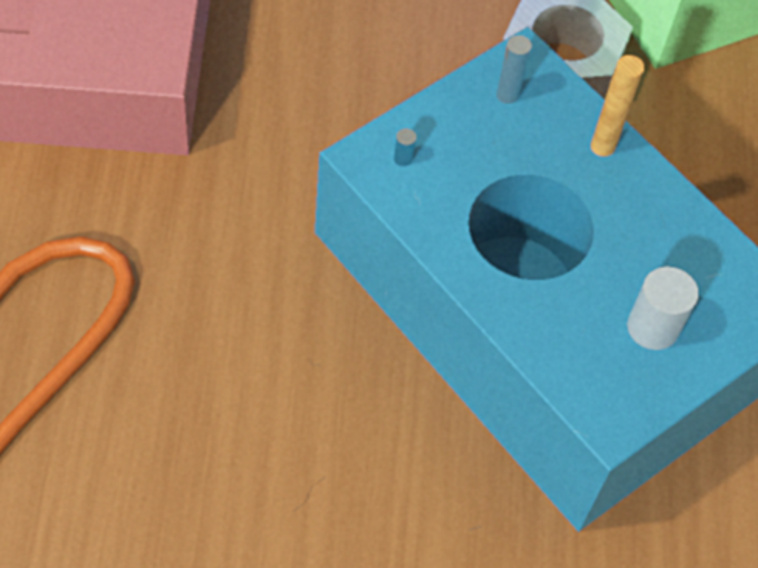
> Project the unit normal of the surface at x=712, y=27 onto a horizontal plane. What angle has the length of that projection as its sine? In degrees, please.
90°.
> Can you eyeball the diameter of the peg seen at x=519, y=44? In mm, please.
7mm.
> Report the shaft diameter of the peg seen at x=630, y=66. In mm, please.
8mm.
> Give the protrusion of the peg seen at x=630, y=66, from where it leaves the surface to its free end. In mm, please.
38mm.
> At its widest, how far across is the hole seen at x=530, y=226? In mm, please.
37mm.
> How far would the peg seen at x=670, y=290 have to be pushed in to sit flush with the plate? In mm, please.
21mm.
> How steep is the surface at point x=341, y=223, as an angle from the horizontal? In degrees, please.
90°.
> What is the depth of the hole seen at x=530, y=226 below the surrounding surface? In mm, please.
35mm.
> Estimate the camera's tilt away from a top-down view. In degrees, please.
31°.
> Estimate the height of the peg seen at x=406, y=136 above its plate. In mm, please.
11mm.
